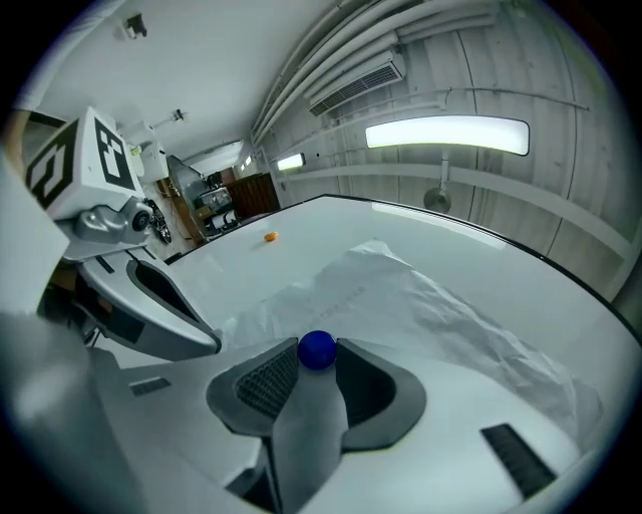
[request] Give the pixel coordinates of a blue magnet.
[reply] (x=318, y=350)
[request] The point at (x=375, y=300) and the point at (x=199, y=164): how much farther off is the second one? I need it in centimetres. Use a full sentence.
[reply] The point at (x=199, y=164) is farther from the camera than the point at (x=375, y=300) by 335.6 cm.
